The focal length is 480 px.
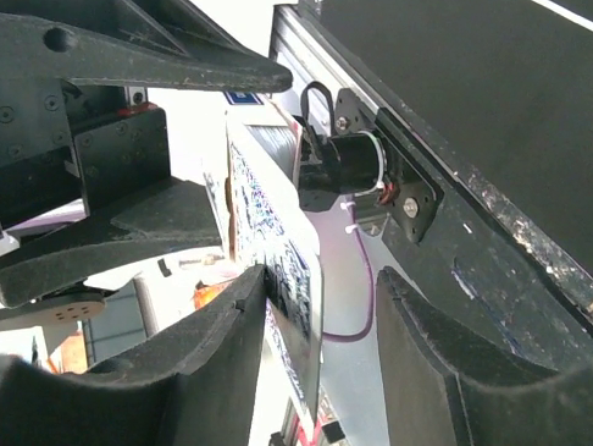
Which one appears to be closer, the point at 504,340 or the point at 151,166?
the point at 151,166

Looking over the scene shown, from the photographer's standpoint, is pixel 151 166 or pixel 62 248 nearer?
pixel 62 248

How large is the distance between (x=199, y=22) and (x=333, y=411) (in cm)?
70.5

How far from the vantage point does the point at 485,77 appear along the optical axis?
13.91 inches

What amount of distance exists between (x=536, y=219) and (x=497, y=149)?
0.200 feet

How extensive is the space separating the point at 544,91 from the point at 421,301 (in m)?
0.26

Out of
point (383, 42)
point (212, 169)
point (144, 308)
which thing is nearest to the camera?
point (212, 169)

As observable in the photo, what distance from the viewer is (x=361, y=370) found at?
0.66m

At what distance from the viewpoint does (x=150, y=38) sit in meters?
0.19

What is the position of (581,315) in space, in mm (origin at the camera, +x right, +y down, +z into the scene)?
(200, 65, 323)

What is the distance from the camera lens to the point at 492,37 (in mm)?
339

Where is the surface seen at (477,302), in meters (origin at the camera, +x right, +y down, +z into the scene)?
(0.158, 0.069, 0.408)

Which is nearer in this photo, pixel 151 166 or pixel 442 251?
pixel 151 166

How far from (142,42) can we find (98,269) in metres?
0.10

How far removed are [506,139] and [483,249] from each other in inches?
3.85

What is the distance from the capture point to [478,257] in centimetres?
40.2

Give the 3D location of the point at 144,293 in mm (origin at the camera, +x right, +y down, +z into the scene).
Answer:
(-811, 379, 2619)

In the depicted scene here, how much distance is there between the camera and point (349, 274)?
24.72 inches

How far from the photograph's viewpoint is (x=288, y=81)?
0.18m

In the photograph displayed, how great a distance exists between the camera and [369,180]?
1.591 ft

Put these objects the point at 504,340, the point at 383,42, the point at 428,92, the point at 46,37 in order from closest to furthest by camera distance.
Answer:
the point at 46,37 → the point at 504,340 → the point at 428,92 → the point at 383,42

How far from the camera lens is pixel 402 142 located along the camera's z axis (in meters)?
0.47

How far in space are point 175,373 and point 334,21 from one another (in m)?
0.54
